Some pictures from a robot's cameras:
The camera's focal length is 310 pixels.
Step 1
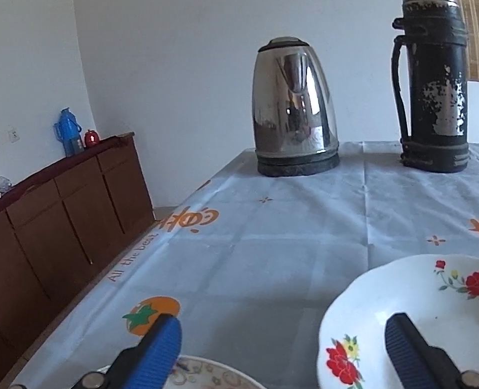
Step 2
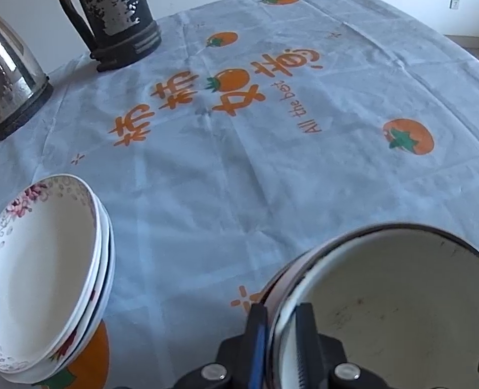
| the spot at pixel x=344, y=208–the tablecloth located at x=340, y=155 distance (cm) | 5.9 |
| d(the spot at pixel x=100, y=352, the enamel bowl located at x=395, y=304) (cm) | 20.8 |
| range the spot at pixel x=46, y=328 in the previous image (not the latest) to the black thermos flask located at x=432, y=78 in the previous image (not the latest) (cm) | 210.6 |
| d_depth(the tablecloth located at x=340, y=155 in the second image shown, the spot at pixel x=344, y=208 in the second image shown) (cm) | 3.5 |
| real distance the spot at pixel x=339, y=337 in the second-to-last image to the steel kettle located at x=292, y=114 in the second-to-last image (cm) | 42.4 |
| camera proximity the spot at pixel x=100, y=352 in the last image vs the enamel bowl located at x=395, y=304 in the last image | enamel bowl located at x=395, y=304 in the last image |
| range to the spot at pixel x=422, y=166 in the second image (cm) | 23.9 |
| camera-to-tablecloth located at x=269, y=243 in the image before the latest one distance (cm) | 33.4 |
